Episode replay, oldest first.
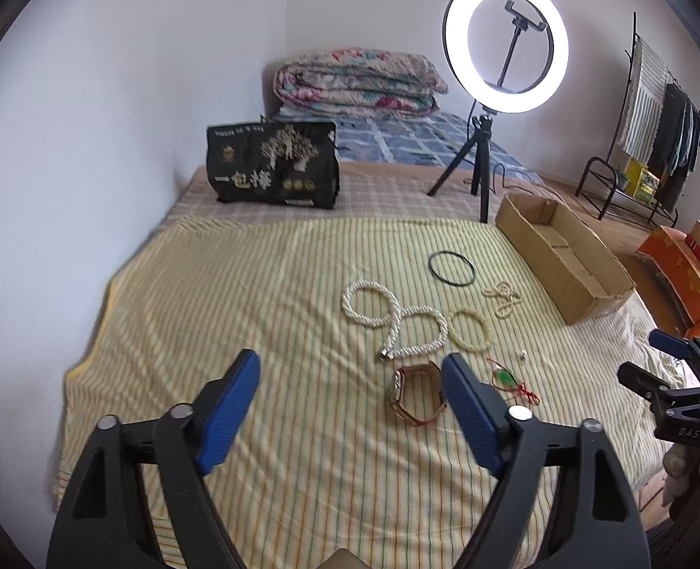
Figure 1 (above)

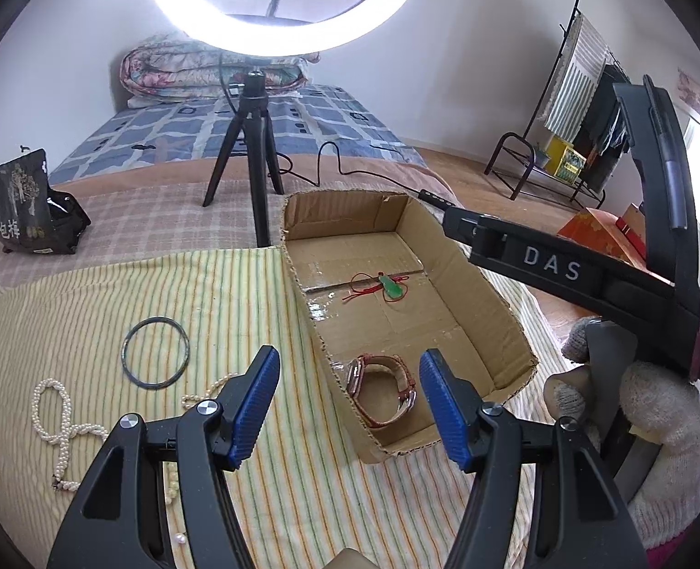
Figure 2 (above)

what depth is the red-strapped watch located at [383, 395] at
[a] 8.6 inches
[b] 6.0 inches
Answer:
[a]
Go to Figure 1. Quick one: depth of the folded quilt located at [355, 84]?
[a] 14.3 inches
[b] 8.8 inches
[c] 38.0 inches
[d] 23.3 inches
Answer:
[c]
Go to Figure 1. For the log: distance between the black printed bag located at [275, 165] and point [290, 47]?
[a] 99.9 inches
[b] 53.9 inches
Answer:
[b]
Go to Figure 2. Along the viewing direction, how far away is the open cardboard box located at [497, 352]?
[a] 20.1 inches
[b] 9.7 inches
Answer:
[b]
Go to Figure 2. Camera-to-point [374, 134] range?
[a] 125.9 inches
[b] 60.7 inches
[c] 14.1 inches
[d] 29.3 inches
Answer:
[d]
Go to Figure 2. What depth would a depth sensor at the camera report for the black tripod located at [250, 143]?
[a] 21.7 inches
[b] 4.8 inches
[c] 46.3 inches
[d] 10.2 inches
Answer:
[d]
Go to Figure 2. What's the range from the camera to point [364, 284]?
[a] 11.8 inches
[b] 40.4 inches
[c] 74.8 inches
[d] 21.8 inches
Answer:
[a]
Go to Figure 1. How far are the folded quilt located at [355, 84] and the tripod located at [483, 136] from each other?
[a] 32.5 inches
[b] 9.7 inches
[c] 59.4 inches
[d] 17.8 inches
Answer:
[a]
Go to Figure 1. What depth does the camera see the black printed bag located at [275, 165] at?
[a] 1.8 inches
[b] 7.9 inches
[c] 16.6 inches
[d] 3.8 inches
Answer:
[c]
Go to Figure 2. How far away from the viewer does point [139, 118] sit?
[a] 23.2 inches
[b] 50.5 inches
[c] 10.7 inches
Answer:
[a]
